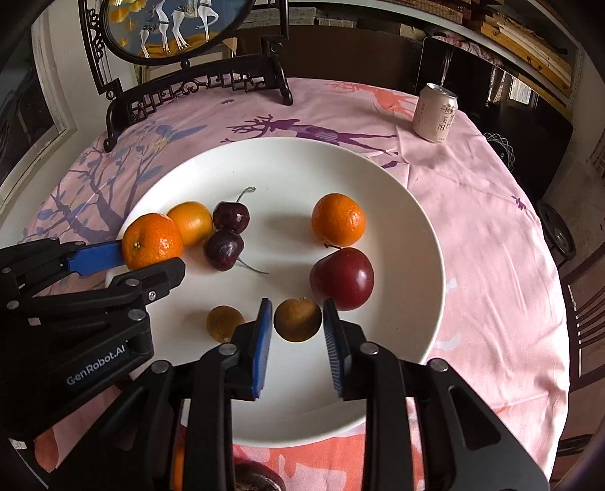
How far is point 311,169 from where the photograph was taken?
0.219 metres

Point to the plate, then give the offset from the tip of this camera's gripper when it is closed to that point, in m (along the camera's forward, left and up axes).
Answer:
[416, 340], offset (-0.010, -0.069, -0.020)

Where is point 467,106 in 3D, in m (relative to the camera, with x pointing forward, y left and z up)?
(0.672, -0.729, 0.610)

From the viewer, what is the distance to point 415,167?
0.238 meters

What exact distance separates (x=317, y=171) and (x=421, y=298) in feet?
0.490

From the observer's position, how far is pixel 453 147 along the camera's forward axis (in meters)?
0.294

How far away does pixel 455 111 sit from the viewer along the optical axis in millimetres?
250

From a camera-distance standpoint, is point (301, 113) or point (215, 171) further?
point (301, 113)

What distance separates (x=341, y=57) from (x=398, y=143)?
0.819 meters

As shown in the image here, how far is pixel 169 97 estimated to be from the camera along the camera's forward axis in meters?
0.346

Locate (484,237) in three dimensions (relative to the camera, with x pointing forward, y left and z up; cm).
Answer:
(19.1, -19.9, 1.0)

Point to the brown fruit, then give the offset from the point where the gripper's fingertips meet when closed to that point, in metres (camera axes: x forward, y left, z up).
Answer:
(297, 319), offset (-0.022, 0.002, 0.002)

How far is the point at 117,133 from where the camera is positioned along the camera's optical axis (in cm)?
33.5

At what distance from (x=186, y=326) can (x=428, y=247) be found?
0.600 ft

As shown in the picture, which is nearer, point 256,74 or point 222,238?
point 222,238

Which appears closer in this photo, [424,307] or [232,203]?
[424,307]

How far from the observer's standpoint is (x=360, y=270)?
0.430 ft

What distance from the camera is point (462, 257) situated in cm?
17.9

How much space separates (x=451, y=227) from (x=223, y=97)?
47.6 centimetres
